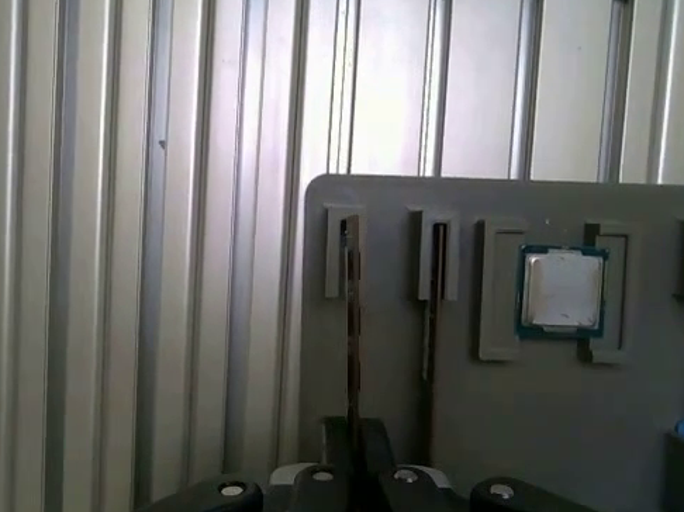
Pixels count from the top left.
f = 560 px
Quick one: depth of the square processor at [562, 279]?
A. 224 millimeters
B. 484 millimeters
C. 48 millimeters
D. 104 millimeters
A

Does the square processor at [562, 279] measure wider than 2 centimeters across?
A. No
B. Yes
B

